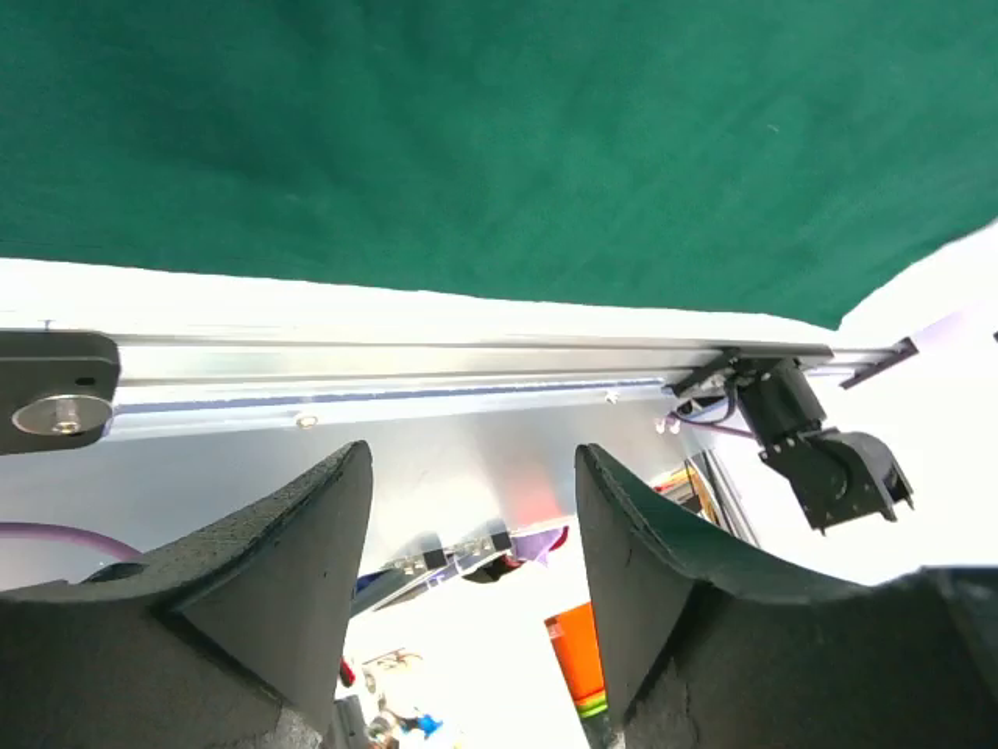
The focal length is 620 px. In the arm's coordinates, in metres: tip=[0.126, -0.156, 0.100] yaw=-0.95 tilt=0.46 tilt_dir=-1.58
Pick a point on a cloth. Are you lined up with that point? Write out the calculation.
Cloth: at (468, 141)
Going straight down, the gripper lands at: (379, 201)
Offset right in the image ≈ 0.029 m
Offset up in the image ≈ 0.013 m
Image right, in the arm's axes = (cos(yaw), sin(yaw)) = (cos(-0.95), sin(-0.95)) = (0.582, -0.813)
Image up, in the arm's axes = (-sin(yaw), cos(yaw)) = (0.813, 0.582)
Move = offset right * image right + offset up * image up = 0.029 * (0.582, -0.813) + 0.013 * (0.813, 0.582) = (0.027, -0.016) m
New position = tip + move = (0.126, -0.156) + (0.027, -0.016) = (0.153, -0.172) m
Length of the move = sqrt(0.027^2 + (-0.016)^2) = 0.031 m
Lined up (within 0.02 m)? 0.031 >= 0.02, so no
